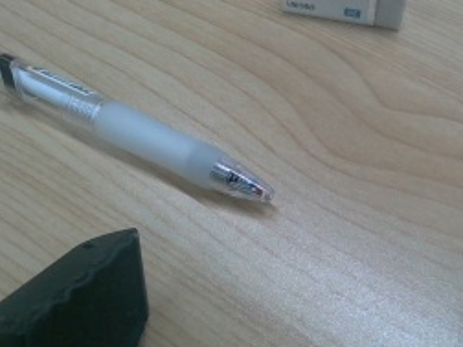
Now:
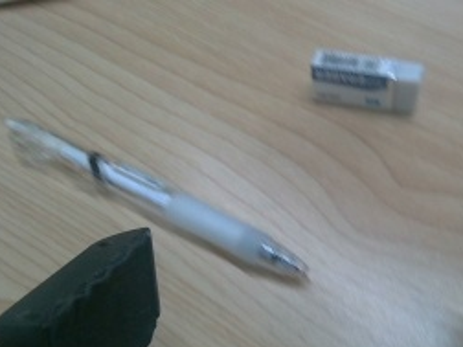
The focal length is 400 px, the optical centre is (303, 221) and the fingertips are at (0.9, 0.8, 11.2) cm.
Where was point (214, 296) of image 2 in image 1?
[155, 227]
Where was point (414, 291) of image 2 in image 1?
[401, 220]
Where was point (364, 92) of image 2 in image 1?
[343, 2]
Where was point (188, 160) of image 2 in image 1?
[129, 73]
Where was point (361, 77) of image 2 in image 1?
out of view
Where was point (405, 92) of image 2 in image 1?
[389, 5]
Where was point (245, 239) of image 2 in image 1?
[195, 158]
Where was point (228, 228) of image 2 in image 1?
[174, 145]
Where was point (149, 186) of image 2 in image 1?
[76, 94]
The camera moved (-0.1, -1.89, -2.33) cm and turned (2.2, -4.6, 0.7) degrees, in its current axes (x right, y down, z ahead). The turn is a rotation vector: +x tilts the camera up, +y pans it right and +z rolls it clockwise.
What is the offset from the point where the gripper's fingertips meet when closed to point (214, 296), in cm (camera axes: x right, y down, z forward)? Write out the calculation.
Same point in image 1: (155, 227)
Lens distortion: small
Corrected for the turn = (155, 227) rotated by (-2.2, 4.6, -0.7) degrees = (191, 244)
Disparity in y = 244 - 296 = -52 px
Pixels from centre = 244 - 221 = 23 px
Depth = (focal length * move down - pixels from centre * move ahead) / disparity = (400 * (-1.89) - 23 * (-2.33)) / (-52) = (-756 - (-53.59)) / (-52) = -702.41 / (-52) = 13.5 cm
Right of the camera = (x - centre x) * depth / focal length = (214 - 303) * 13.5 / 400 = -3.0 cm
Down from the camera = (y - centre y) * depth / focal length = (296 - 221) * 13.5 / 400 = 2.5 cm
Offset = (right, down, depth) - fingertips = (-3.0, 2.5, 13.5) - (0.9, 0.8, 11.2) = (-3.9, 1.7, 2.3) cm
Between the fingers? no
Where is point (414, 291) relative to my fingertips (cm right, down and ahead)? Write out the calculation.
Same point in image 1: (401, 220)
Lens distortion: small
Corrected for the turn = (401, 220) rotated by (-2.2, 4.6, -0.7) degrees = (436, 234)
Disparity in y = 234 - 291 = -57 px
Pixels from centre = 234 - 221 = 13 px
Depth = (focal length * move down - pixels from centre * move ahead) / disparity = (400 * (-1.89) - 13 * (-2.33)) / (-57) = (-756 - (-30.29)) / (-57) = -725.71 / (-57) = 12.7 cm
Right of the camera = (x - centre x) * depth / focal length = (414 - 303) * 12.7 / 400 = 3.5 cm
Down from the camera = (y - centre y) * depth / focal length = (291 - 221) * 12.7 / 400 = 2.2 cm
Offset = (right, down, depth) - fingertips = (3.5, 2.2, 12.7) - (0.9, 0.8, 11.2) = (2.6, 1.4, 1.5) cm
Between the fingers? maybe
